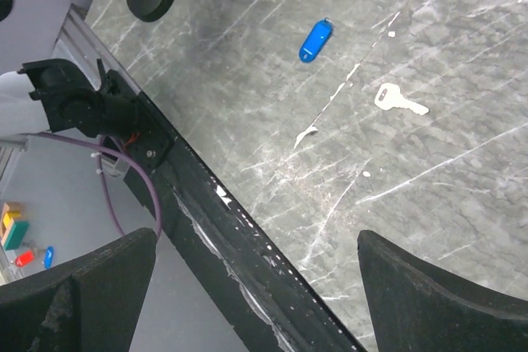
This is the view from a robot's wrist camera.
**Is the blue tag @ x=322, y=31 rightward of where the gripper currently is?**
Yep

**Am I, at my fingertips, closer than 0.5 m to the key @ x=390, y=100?**
Yep

**how far do the fingers have to go forward to get to the blue tag @ x=322, y=31
Use m. Roughly is fine.**
0.30 m

